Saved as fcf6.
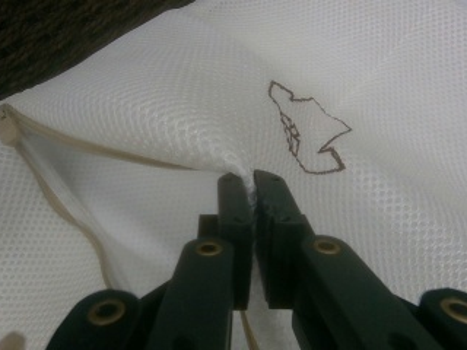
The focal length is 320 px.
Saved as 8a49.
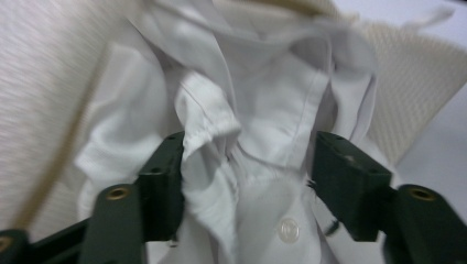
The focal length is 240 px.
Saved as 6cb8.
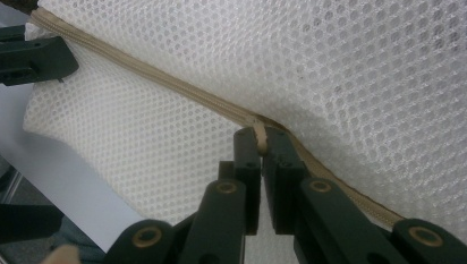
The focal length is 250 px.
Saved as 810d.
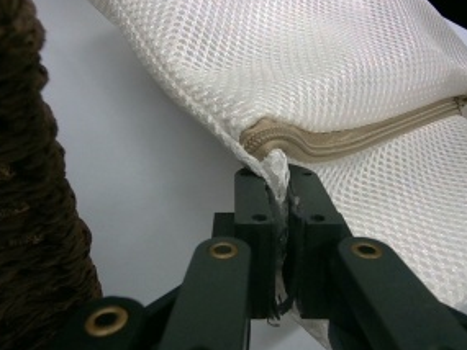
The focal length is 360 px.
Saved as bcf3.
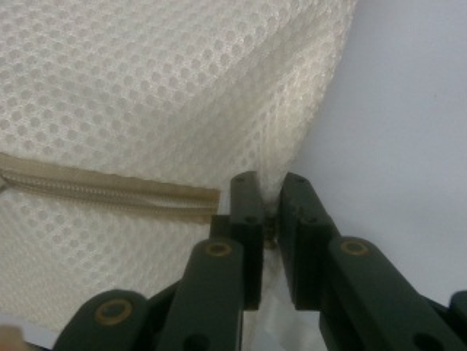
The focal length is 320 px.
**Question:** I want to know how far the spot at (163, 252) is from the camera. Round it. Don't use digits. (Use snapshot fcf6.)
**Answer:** sixteen centimetres

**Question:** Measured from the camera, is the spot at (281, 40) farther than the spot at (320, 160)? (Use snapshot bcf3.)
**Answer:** no

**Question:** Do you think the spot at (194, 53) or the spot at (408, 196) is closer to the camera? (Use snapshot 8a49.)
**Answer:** the spot at (408, 196)

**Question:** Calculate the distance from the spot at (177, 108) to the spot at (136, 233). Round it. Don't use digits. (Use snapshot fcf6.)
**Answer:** seven centimetres

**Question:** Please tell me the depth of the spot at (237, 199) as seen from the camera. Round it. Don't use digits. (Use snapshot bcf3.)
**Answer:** nine centimetres

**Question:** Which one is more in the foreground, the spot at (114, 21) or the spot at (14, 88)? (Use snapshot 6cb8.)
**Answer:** the spot at (114, 21)

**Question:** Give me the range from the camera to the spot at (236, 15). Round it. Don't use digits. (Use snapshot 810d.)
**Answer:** seventeen centimetres

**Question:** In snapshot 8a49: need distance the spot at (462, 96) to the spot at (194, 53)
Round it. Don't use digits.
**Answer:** twenty-five centimetres

